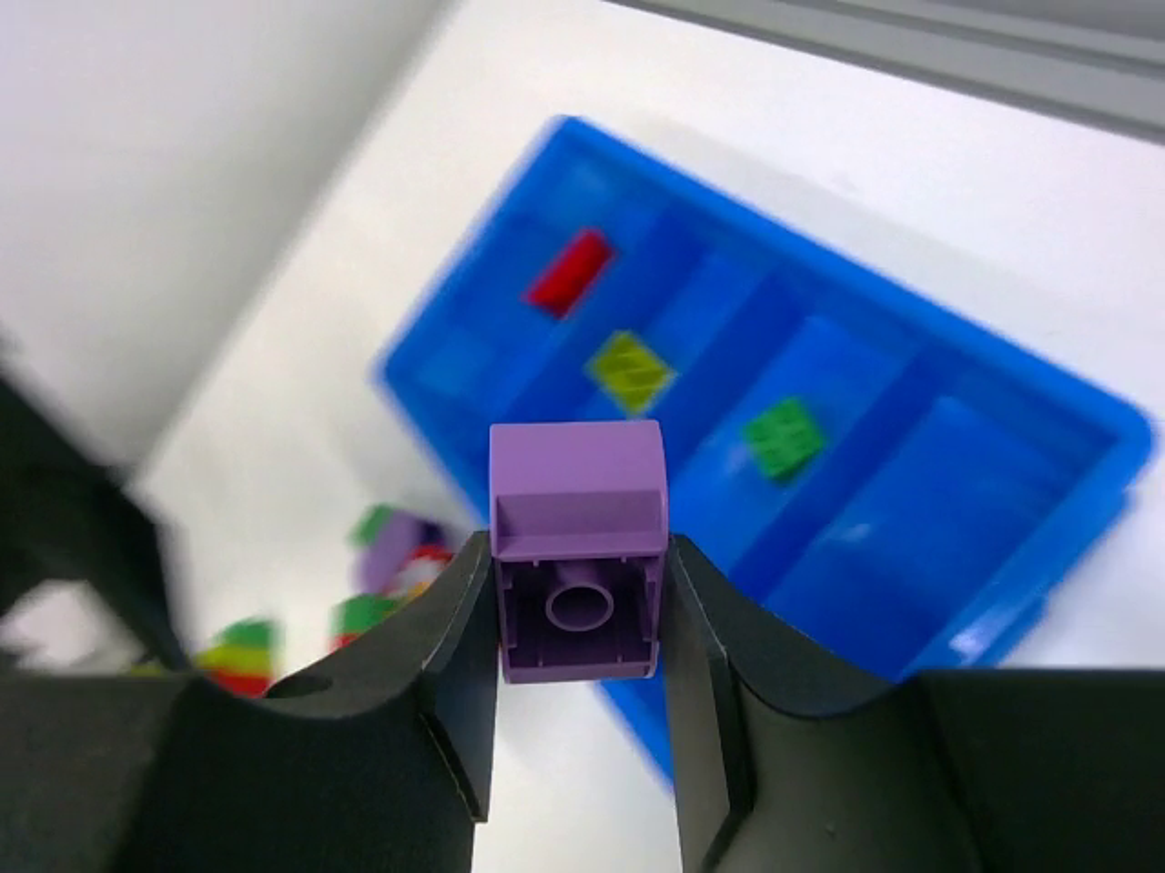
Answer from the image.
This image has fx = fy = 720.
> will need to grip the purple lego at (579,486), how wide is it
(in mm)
30 mm
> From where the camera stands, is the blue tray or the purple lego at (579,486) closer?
The purple lego
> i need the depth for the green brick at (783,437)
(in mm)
343 mm
